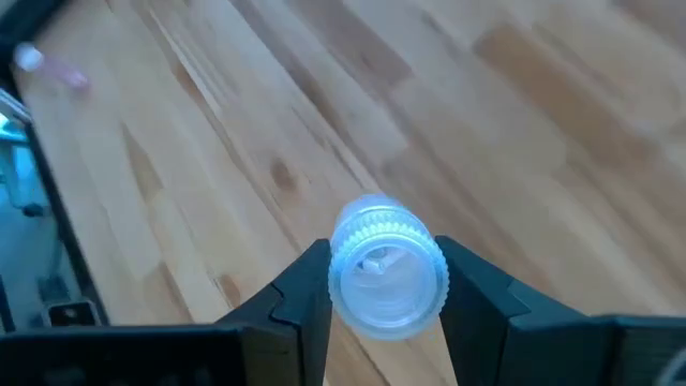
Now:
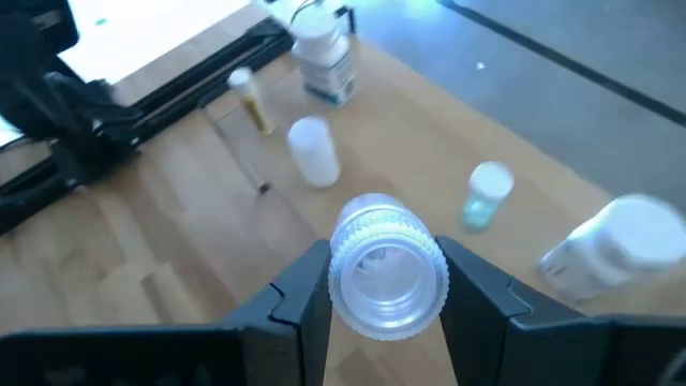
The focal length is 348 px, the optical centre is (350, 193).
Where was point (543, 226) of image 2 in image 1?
out of view
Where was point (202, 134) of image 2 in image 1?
out of view
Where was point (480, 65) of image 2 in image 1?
out of view
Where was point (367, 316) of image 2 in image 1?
moved
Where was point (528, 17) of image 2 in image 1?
out of view
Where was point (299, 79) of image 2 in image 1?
out of view
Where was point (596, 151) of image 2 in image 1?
out of view
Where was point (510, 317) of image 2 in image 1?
on the gripper
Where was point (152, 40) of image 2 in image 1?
out of view
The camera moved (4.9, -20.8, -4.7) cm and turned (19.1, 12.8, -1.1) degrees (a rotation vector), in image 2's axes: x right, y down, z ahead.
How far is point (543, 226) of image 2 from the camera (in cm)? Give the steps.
Same point in image 1: out of view, so can't triangulate
Depth ≈ 27.6 cm
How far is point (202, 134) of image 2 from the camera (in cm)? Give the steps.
Same point in image 1: out of view, so can't triangulate
Depth ≈ 56.1 cm
